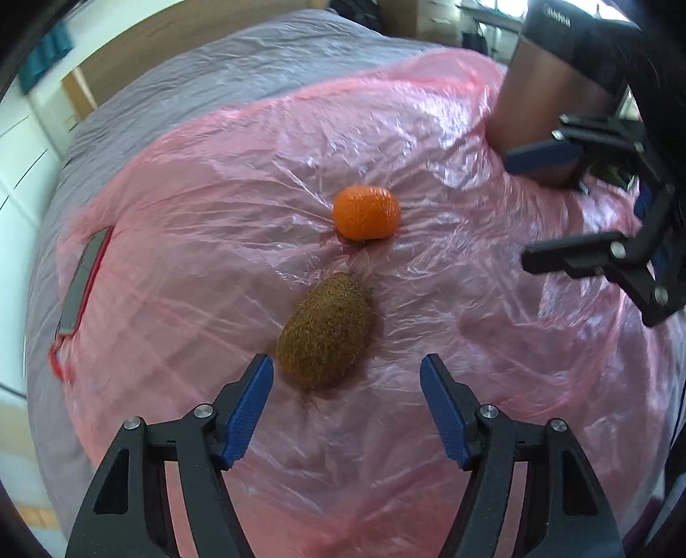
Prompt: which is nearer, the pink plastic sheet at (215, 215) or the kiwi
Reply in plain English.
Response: The kiwi, I think.

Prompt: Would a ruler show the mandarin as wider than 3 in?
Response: Nope.

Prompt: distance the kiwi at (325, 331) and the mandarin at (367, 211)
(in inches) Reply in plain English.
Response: Around 3.2 in, point to point.

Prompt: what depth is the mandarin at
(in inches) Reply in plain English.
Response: It's about 6.6 in away.

